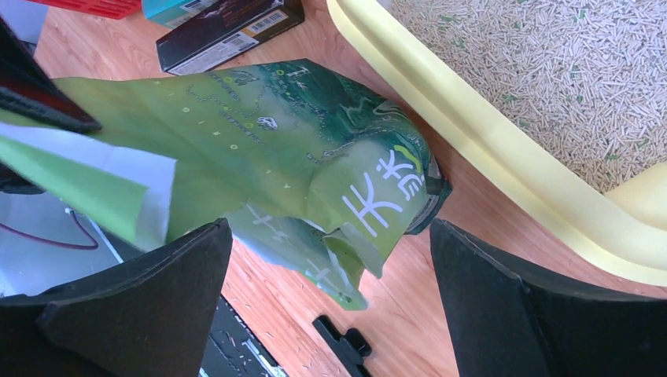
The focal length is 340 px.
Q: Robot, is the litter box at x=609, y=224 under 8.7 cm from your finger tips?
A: no
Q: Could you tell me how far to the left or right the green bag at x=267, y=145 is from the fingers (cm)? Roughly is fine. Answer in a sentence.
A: The left/right gap between the gripper fingers and the green bag at x=267, y=145 measures 3 cm left.
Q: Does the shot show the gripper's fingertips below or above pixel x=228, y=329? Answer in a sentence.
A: In the shot, the gripper's fingertips are above pixel x=228, y=329.
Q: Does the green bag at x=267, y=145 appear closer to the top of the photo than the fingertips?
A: Yes.
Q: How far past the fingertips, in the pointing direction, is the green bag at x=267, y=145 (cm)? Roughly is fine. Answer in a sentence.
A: The forward offset of the green bag at x=267, y=145 from the gripper's fingertips along the tool axis is 7 cm.
